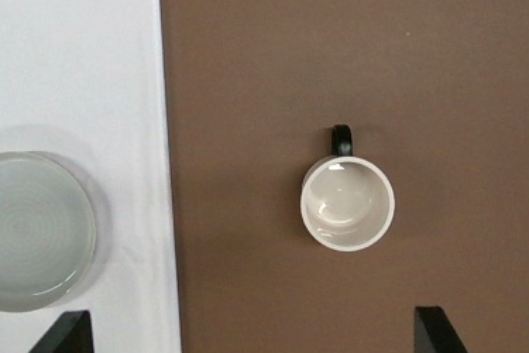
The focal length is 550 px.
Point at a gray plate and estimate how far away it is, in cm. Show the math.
Position in the image: (17, 229)
Edges: (16, 153), (16, 311)
Apparent span = 311 - 153 = 158 px
Real span ≈ 18.1 cm
Depth = focal length * real span / apparent span = 550 * 18.1 / 158 = 63.0 cm
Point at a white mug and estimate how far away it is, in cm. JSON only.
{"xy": [347, 204], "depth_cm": 62.8}
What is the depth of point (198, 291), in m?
0.635
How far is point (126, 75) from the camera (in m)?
0.626
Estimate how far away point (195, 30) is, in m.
0.625
